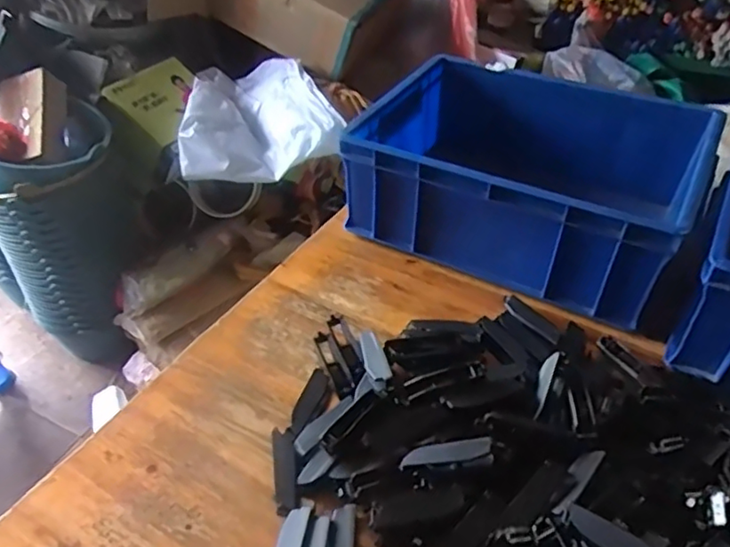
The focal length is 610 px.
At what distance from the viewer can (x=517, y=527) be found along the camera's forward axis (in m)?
0.418

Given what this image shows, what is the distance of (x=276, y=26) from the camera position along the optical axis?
156.8 cm

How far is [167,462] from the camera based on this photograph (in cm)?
47.7

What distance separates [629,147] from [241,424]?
1.826ft

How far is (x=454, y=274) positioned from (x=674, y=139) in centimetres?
29.7

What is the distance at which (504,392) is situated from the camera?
1.641 feet

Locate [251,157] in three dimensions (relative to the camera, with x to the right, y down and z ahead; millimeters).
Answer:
(-268, -272, 1411)

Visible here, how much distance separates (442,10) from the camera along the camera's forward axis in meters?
1.910

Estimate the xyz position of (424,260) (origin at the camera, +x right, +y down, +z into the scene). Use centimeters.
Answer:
(6.6, -1.4, 68.4)

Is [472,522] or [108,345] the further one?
[108,345]

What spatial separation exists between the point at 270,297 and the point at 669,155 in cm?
47.8

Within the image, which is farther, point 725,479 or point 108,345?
point 108,345

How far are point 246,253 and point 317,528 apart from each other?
111.6 centimetres

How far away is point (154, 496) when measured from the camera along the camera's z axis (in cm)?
45.3

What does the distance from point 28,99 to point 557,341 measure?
1112mm

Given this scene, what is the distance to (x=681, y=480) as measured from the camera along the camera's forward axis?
452mm

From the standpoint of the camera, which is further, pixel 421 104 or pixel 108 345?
pixel 108 345

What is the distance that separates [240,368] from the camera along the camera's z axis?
55.8 centimetres

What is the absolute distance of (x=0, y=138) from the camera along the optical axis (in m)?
1.128

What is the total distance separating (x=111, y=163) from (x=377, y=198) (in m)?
0.837

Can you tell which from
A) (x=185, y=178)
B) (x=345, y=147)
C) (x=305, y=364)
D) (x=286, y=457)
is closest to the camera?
(x=286, y=457)

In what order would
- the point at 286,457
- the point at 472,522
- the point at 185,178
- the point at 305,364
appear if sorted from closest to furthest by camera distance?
the point at 472,522 < the point at 286,457 < the point at 305,364 < the point at 185,178

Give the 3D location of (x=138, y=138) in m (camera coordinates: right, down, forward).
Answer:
(-0.499, -0.296, 1.306)
